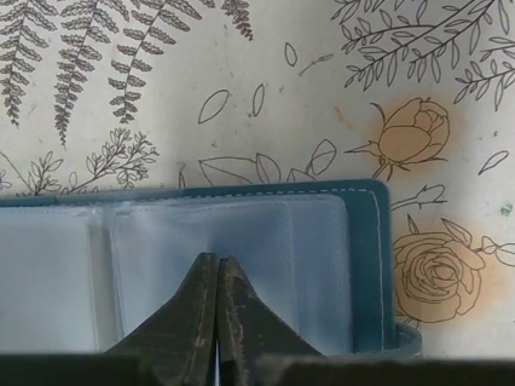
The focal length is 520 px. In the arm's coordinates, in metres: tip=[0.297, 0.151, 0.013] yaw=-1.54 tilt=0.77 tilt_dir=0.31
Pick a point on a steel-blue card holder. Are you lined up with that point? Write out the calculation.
Steel-blue card holder: at (385, 339)
Where the gripper would land, going straight down: (226, 259)
Offset right in the image: about 0.046 m
Offset up in the image: about -0.020 m
Image right, in the arm's axes = (cos(yaw), sin(yaw)) = (cos(-1.54), sin(-1.54)) = (0.031, -1.000)
Image up, in the arm's axes = (-sin(yaw), cos(yaw)) = (1.000, 0.031)
Move = offset right * image right + offset up * image up = 0.046 * (0.031, -1.000) + (-0.020) * (1.000, 0.031) = (-0.019, -0.047) m
Target = tip + move = (0.297, 0.151) + (-0.019, -0.047) = (0.278, 0.104) m
Distance to move = sqrt((-0.019)^2 + (-0.047)^2) = 0.051 m
Lined up (within 0.02 m)? 0.051 >= 0.02, so no
